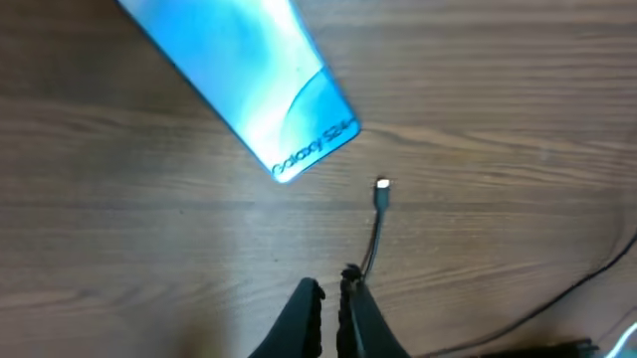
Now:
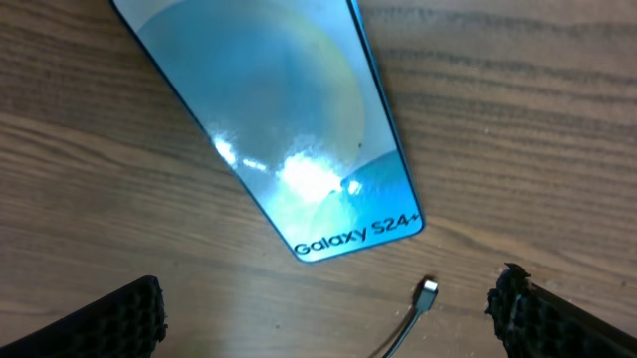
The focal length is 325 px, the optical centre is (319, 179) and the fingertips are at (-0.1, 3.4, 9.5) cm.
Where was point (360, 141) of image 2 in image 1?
[297, 66]
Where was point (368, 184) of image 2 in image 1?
[311, 100]
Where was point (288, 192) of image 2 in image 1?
[256, 119]
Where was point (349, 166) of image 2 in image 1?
[294, 89]
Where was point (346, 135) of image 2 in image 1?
[285, 61]
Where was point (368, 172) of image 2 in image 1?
[309, 90]
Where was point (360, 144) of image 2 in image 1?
[297, 68]
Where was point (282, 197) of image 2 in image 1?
[253, 124]
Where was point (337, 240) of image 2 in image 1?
[302, 154]
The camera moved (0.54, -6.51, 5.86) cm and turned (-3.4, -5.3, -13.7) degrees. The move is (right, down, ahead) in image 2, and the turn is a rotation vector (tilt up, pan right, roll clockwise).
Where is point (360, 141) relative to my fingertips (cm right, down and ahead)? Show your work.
In image 1: (297, 66)
Lens distortion: small
Without the rotation = (297, 66) rotated by (3.4, 5.3, 13.7) degrees = (357, 45)
Parallax in y = 45 − 141 = -96 px
Pixels from centre = 45 − 179 = -134 px
Depth = (focal length × move down − pixels from centre × move ahead) / parallax = (325 × (-6.51) − (-134) × 5.86) / (-96) = (-2115.75 − (-785.24)) / (-96) = -1330.51 / (-96) = 13.9 cm
Right of the camera = (x − centre x) × depth / focal length = (360 − 319) × 13.9 / 325 = 1.8 cm
Down from the camera = (y − centre y) × depth / focal length = (141 − 179) × 13.9 / 325 = -1.6 cm
From the fingertips = (right, down, depth) − fingertips = (1.8, -1.6, 13.9) − (-0.1, 3.4, 9.5) = (1.9, -5.0, 4.4) cm
Between the fingers? no
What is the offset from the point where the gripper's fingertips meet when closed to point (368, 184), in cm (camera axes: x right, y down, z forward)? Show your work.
In image 1: (311, 100)
Lens distortion: small
Without the rotation = (311, 100) rotated by (3.4, 5.3, 13.7) degrees = (363, 83)
Parallax in y = 83 − 184 = -101 px
Pixels from centre = 83 − 179 = -96 px
Depth = (focal length × move down − pixels from centre × move ahead) / parallax = (325 × (-6.51) − (-96) × 5.86) / (-101) = (-2115.75 − (-562.56)) / (-101) = -1553.19 / (-101) = 15.4 cm
Right of the camera = (x − centre x) × depth / focal length = (368 − 319) × 15.4 / 325 = 2.3 cm
Down from the camera = (y − centre y) × depth / focal length = (184 − 179) × 15.4 / 325 = 0.2 cm
From the fingertips = (right, down, depth) − fingertips = (2.3, 0.2, 15.4) − (-0.1, 3.4, 9.5) = (2.4, -3.2, 5.9) cm
Between the fingers? no
